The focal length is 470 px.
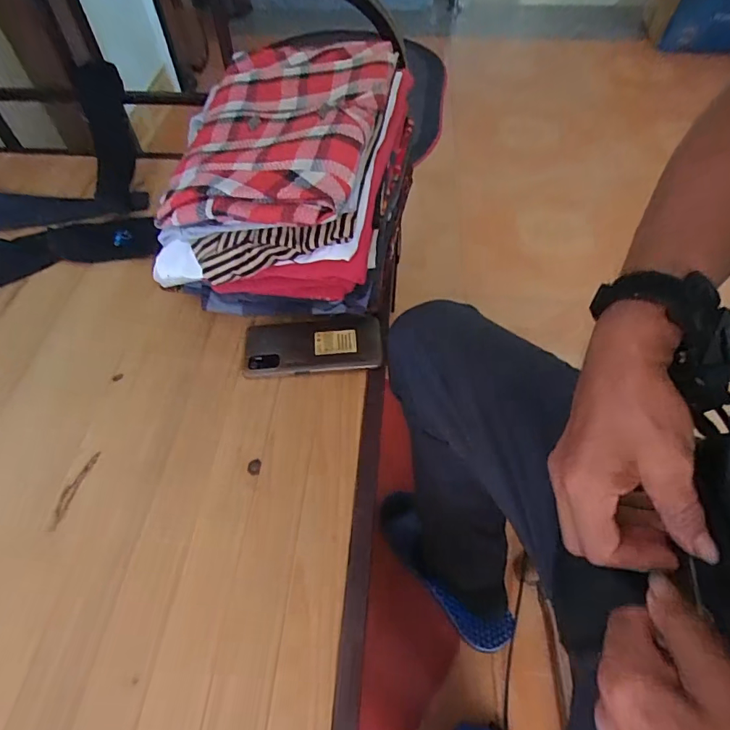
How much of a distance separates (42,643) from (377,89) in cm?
62.6

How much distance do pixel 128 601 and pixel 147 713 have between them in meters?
0.087

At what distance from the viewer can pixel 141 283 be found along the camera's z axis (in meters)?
0.628

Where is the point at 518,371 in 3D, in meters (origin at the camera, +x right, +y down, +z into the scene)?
(0.164, 0.007, 0.507)

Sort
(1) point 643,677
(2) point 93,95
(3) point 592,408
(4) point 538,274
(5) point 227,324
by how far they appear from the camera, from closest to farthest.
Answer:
(1) point 643,677
(3) point 592,408
(5) point 227,324
(2) point 93,95
(4) point 538,274

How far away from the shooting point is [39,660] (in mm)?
393

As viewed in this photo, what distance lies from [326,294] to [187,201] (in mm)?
173

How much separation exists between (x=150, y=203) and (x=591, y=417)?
2.360 feet

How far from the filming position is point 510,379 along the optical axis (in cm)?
50.3

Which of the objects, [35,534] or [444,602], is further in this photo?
[444,602]

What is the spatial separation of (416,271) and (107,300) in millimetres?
765

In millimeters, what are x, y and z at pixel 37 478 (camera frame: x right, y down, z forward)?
(-331, 114, 478)

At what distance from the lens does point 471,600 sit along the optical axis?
27.06 inches

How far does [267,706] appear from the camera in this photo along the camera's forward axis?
0.360m

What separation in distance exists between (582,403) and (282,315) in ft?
1.251

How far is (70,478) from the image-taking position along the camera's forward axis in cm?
47.7

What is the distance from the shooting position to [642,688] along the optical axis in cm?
21.4

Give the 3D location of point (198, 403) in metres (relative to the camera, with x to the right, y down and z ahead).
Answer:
(-0.182, 0.041, 0.515)

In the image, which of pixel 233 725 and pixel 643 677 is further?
pixel 233 725

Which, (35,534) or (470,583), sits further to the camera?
(470,583)

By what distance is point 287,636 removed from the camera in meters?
0.386

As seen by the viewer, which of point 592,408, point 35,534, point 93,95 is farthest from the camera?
point 93,95

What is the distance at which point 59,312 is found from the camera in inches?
23.68
